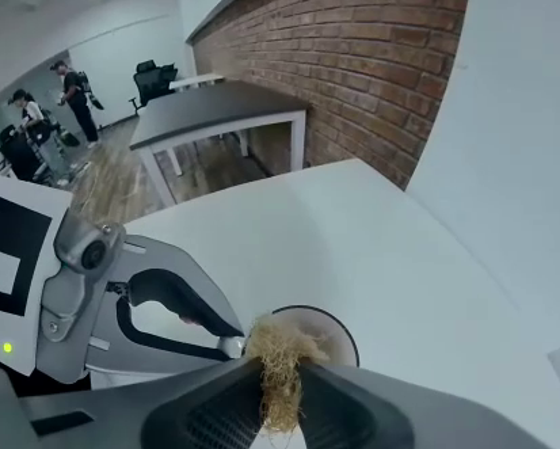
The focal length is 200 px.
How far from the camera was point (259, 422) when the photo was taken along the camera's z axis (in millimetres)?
81

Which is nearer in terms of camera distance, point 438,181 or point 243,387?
point 243,387

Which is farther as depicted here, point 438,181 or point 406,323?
point 438,181

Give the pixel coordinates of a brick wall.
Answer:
(336, 30)

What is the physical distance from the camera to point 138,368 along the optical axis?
86 millimetres

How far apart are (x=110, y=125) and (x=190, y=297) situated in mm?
5358

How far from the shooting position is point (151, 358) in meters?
0.094

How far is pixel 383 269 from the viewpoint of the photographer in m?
0.270

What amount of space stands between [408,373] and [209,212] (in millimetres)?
382

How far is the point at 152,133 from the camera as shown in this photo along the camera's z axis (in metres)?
0.760

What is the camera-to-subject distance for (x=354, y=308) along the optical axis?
0.758 ft

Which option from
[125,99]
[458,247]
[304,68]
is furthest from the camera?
[125,99]

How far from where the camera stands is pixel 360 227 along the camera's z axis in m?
0.330

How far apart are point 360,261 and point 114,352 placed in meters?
0.291

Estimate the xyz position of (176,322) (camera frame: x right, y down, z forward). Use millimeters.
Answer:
(-133, 121, 225)

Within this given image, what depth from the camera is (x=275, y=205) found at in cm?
37.0

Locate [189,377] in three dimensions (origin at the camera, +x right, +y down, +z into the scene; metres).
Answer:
(-0.038, 0.061, 0.066)

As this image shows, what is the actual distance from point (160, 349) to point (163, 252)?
0.221 feet
